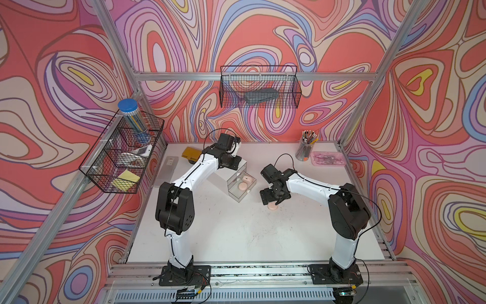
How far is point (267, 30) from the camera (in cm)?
79.1
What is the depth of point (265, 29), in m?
0.79
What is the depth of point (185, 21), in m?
0.76
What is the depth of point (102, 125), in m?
0.72
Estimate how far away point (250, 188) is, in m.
0.98
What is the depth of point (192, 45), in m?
0.83
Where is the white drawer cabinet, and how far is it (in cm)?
(224, 176), 88.2 cm
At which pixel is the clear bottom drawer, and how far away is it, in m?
(239, 186), 0.997 m
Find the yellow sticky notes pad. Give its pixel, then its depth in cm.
(127, 180), 64.1 cm
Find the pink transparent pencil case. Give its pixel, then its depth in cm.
(318, 158), 113.9 cm
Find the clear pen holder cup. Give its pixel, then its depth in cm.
(305, 146), 105.5 cm
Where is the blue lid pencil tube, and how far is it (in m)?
(129, 108), 0.709 m
